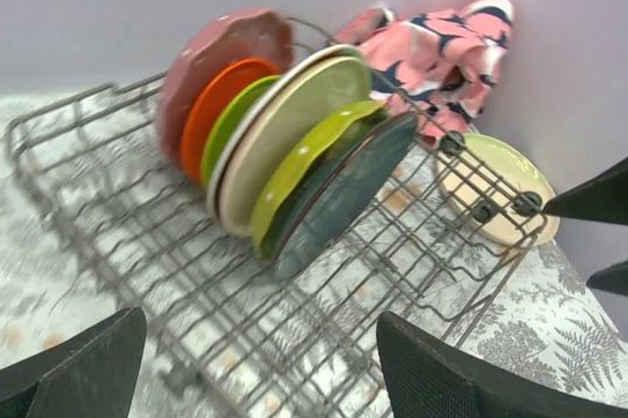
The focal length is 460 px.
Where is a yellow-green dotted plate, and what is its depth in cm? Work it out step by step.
Location: (356, 118)
Edge pixels: (252, 234), (367, 100)
Size in the image = √((367 − 252)² + (234 − 100)²) = 177 px
Real size ≈ 15.7 cm
Distance = focal length × real size ÷ size in the image = 460 × 15.7 ÷ 177 = 40.8 cm
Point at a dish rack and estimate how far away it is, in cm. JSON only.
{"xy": [279, 355], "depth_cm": 46.8}
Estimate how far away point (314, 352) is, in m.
0.480
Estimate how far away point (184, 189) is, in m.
0.533
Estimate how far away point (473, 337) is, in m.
0.550
